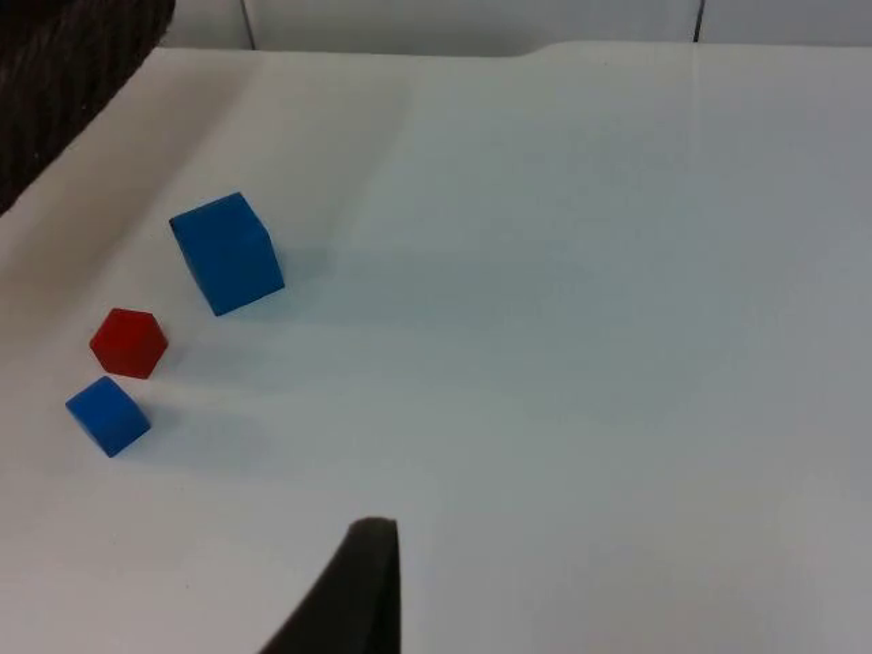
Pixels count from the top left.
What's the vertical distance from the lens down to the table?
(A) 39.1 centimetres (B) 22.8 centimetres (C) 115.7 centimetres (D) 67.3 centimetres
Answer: A
